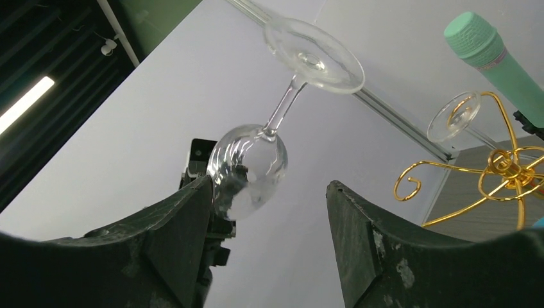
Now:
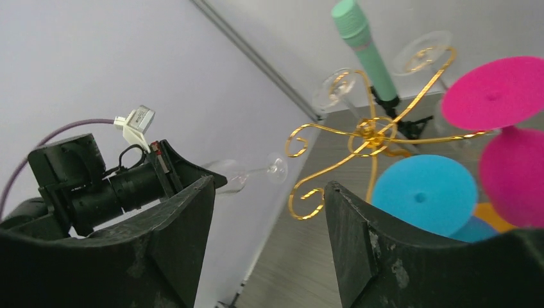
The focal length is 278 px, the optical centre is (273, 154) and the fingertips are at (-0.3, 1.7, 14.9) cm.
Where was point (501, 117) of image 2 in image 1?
out of view
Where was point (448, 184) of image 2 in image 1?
out of view
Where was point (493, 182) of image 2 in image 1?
out of view
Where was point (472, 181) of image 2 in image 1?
out of view
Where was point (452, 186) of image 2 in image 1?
out of view
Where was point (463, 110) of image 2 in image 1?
out of view
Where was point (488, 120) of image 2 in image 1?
out of view
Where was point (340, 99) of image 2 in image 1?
[461, 128]
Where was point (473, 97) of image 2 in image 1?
out of view
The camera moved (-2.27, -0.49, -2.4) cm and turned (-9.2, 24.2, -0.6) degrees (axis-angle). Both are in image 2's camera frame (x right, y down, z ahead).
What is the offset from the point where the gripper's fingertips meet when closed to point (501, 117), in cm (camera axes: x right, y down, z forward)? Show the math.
Same point in image 1: out of view, so can't triangulate
Depth by eye ≈ 20.2 cm
Right of the camera ≈ 16.8 cm
Down from the camera ≈ -2.8 cm
Offset = (right, down, depth) − fingertips = (16.8, -2.8, 20.2) − (-0.3, 1.7, 14.9) = (17.1, -4.5, 5.3) cm
Between the fingers? no
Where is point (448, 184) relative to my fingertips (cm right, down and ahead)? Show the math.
Same point in image 1: out of view, so can't triangulate
Depth by eye ≈ 20.2 cm
Right of the camera = (x − centre x) × depth / focal length = (448 − 273) × 20.2 / 278 = 12.7 cm
Down from the camera = (y − centre y) × depth / focal length = (184 − 154) × 20.2 / 278 = 2.2 cm
Offset = (right, down, depth) − fingertips = (12.7, 2.2, 20.2) − (-0.3, 1.7, 14.9) = (13.0, 0.5, 5.3) cm
Between the fingers? no
